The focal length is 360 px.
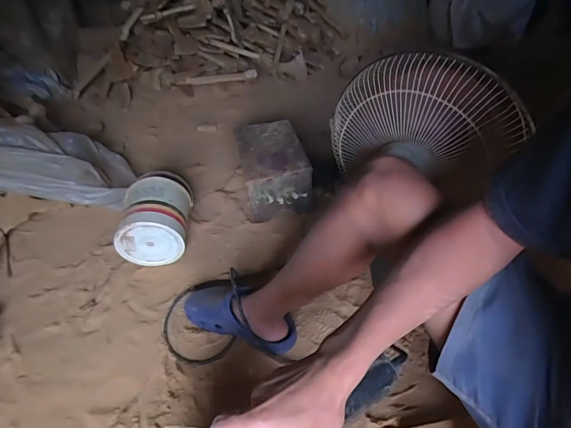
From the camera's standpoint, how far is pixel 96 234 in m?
1.089

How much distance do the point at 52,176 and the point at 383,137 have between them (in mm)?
935

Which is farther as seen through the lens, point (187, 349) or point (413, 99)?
point (187, 349)

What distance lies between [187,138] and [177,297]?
0.734m

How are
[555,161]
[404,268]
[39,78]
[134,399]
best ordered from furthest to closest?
[39,78]
[134,399]
[404,268]
[555,161]

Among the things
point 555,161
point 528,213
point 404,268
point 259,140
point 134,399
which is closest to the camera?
point 555,161

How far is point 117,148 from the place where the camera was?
53.41 inches

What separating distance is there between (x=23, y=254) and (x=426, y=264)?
3.676ft

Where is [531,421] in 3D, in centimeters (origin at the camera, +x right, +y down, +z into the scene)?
(25.2, 21.3, 36.9)

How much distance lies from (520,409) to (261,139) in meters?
0.931

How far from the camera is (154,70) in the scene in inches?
60.60

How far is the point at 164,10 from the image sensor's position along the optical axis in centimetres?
131.3

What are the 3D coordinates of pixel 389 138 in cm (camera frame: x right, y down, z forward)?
(17.6, -12.7, 60.7)

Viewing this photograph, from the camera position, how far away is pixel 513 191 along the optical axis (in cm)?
33.2

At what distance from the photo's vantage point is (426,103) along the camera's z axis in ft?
1.789

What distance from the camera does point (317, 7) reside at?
176.6cm

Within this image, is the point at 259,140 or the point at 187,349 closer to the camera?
the point at 187,349

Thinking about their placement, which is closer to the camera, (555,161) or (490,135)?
(555,161)

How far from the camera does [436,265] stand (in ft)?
1.224

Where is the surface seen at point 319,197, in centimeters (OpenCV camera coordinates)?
(10.7, -5.3, 114.9)

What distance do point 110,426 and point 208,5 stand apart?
57.24 inches

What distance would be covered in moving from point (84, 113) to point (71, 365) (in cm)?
106.0

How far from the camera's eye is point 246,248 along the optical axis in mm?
1022
